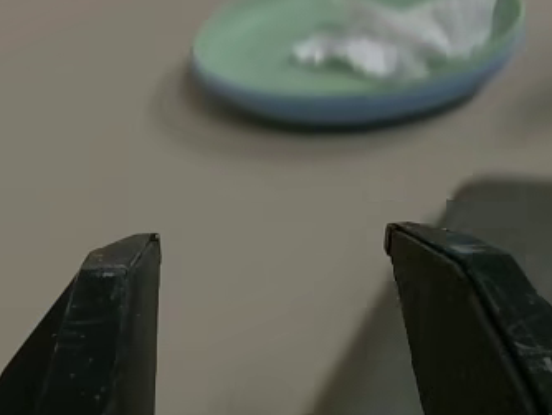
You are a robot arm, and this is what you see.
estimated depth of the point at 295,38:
40.8 cm
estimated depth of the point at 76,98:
37.2 cm
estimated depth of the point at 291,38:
40.9 cm
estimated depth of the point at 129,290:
7.5 cm
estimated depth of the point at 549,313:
7.4 cm
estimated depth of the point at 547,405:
6.5 cm
